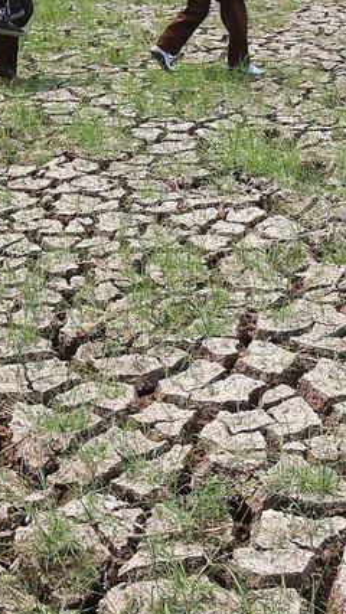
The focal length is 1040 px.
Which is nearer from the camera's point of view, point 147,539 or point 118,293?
point 147,539

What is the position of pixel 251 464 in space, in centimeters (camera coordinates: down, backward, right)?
(44, -291, 22)

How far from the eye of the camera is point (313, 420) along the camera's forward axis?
3.09 metres

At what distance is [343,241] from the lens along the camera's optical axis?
443 cm

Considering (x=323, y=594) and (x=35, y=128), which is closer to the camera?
(x=323, y=594)

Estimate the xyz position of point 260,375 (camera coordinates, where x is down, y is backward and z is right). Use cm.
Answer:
(22, -338, 28)

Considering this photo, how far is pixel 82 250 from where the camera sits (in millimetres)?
4440

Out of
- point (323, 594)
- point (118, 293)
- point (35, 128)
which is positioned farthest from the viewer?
point (35, 128)

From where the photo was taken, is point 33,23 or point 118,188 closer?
point 118,188

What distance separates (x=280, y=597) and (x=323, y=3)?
8.91 metres

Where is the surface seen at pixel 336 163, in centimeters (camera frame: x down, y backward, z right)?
(-75, -541, 86)

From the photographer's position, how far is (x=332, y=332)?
11.9ft

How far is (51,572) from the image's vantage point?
255 centimetres

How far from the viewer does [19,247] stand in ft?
14.7

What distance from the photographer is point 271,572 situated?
2.50 metres

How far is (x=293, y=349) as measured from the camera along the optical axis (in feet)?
11.6

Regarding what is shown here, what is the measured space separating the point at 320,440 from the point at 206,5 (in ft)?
15.1

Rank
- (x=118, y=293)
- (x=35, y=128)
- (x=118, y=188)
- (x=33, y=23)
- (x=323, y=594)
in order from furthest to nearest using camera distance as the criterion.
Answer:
1. (x=33, y=23)
2. (x=35, y=128)
3. (x=118, y=188)
4. (x=118, y=293)
5. (x=323, y=594)

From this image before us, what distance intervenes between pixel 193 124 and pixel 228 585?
4.08 m

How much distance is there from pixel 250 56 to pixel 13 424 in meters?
5.18

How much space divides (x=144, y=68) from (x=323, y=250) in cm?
362

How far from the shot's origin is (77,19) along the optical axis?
9.51 meters

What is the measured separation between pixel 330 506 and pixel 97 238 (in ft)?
7.03
